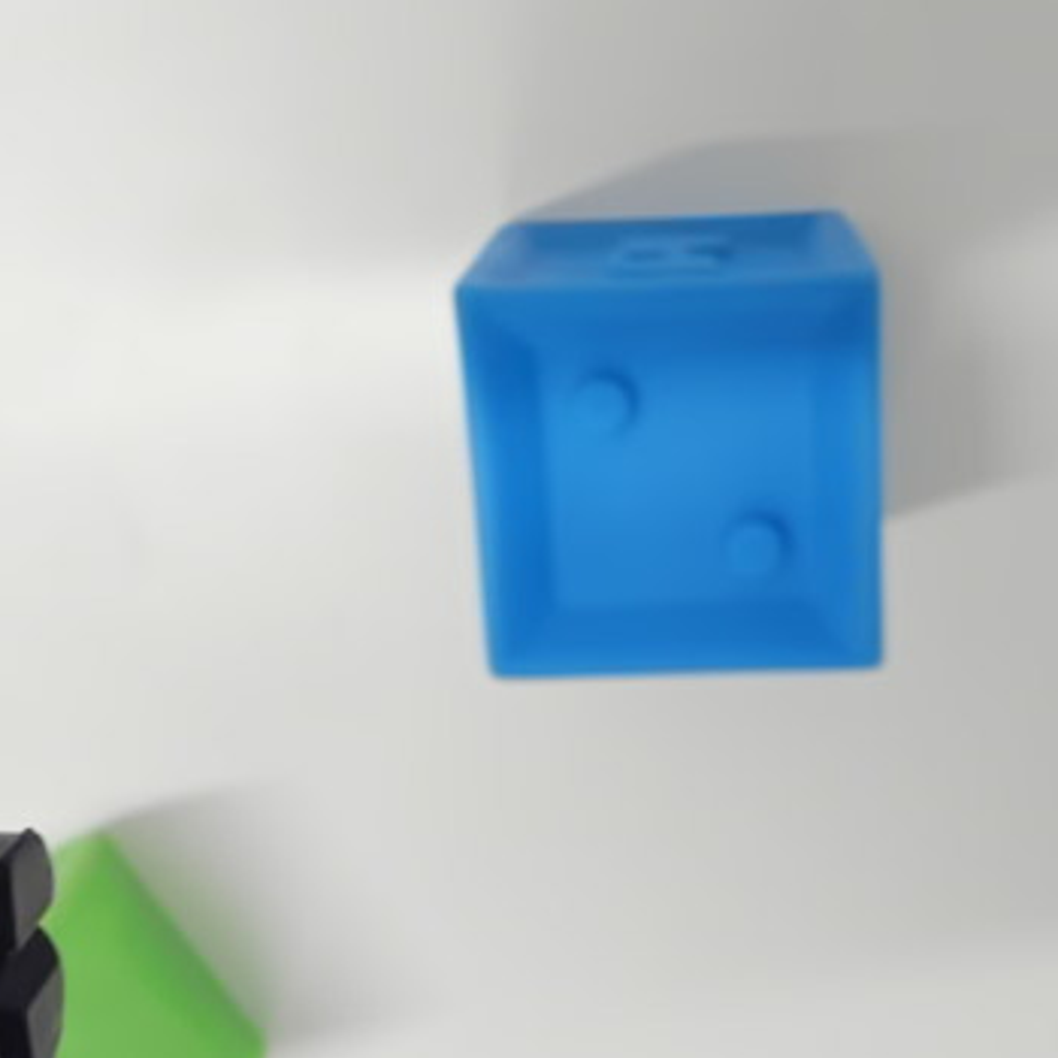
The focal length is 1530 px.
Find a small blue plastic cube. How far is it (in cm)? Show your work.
Pixel: (675, 373)
Opposite edges: (473, 449), (878, 438)
Size in pixels = sqrt((878 - 473)^2 + (449 - 438)^2) = 405 px
Physical size: about 5.2 cm
Distance = focal length * physical size / size in pixels = 1530 * 5.2 / 405 = 19.6 cm
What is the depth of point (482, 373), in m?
0.193
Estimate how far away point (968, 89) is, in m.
0.232
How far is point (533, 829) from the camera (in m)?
0.269
